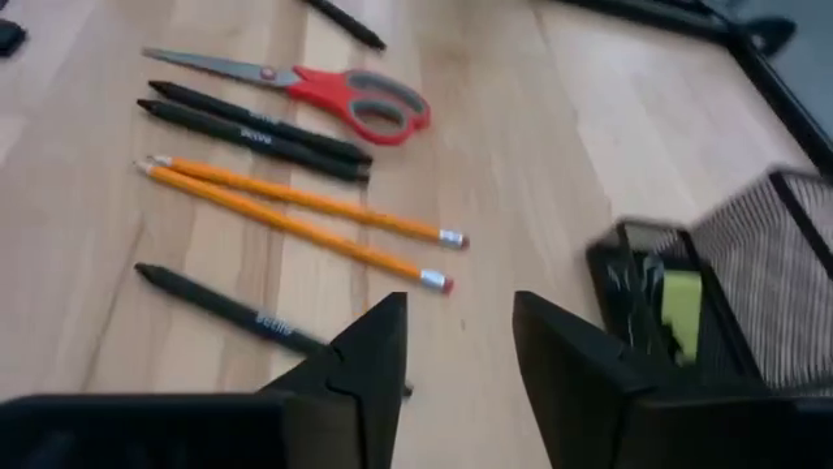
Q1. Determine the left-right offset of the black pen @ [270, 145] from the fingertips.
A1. left by 101 millimeters

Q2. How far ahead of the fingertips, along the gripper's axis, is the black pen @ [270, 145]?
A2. 163 millimeters

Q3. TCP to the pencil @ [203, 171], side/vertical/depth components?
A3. left by 132 millimeters / up by 7 millimeters / forward by 138 millimeters

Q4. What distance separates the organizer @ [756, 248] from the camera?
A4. 228 millimeters

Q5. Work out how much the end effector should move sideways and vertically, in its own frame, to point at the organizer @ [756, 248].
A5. right by 175 millimeters / down by 30 millimeters

